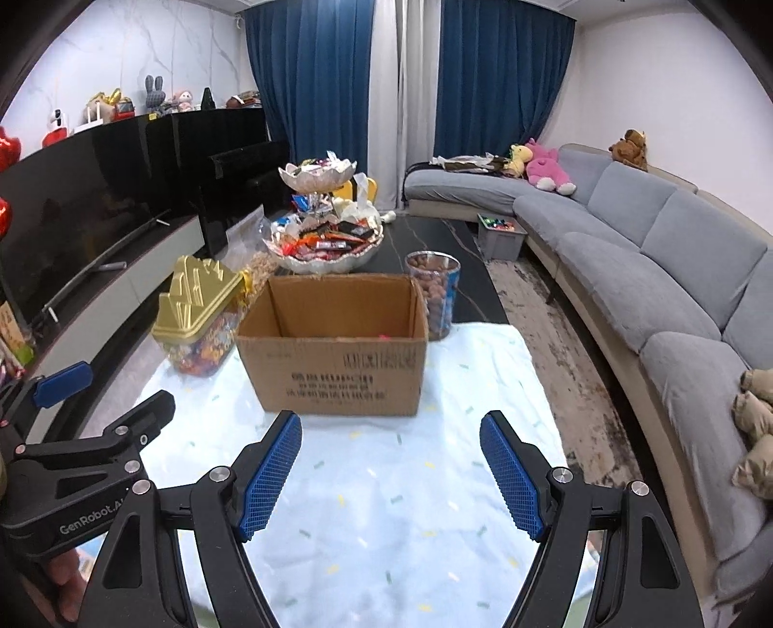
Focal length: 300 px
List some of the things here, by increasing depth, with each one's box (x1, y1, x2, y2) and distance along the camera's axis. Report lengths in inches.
- brown cardboard box: [236, 274, 428, 416]; 12.7 in
- gold lidded candy container: [151, 256, 246, 377]; 16.5 in
- clear plastic jar: [161, 295, 245, 377]; 17.6 in
- gold lidded candy container: [405, 251, 460, 341]; 18.4 in
- gray plastic storage bin: [478, 214, 527, 261]; 66.2 in
- pink plush toy: [526, 138, 576, 196]; 72.8 in
- yellow plush toy: [503, 144, 533, 177]; 80.2 in

